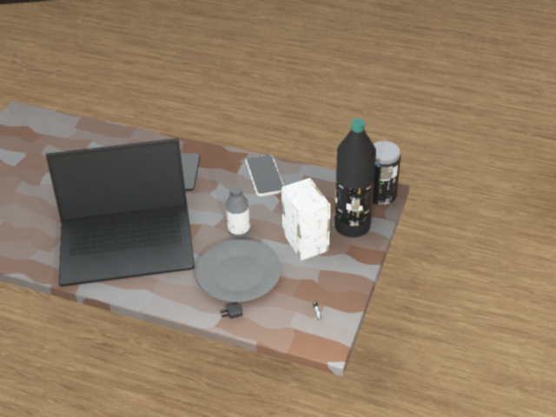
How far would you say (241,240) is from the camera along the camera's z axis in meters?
1.966

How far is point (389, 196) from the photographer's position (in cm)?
204.7

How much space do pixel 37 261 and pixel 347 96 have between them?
2.234m

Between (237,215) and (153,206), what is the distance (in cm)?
23.8

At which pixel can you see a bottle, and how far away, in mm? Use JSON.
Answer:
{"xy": [354, 182], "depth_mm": 1867}

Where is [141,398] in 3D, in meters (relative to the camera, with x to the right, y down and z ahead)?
(-0.444, 0.616, 2.690)

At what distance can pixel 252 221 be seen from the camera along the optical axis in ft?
6.671

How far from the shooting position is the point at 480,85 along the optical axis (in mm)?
3937

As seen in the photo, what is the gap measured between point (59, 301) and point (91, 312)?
0.443ft

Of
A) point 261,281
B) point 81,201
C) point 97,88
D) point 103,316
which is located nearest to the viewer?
point 261,281

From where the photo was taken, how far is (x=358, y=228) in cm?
196.6

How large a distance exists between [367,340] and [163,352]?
2.281 feet

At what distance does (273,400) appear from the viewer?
8.767 feet

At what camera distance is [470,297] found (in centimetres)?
297.4

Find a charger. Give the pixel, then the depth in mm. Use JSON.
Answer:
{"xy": [233, 311], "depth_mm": 1802}

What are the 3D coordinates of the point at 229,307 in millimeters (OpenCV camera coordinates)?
(-105, 217, 1809)

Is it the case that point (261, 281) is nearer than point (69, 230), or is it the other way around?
point (261, 281)

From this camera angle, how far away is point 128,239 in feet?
6.494

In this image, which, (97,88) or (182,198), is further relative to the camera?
(97,88)
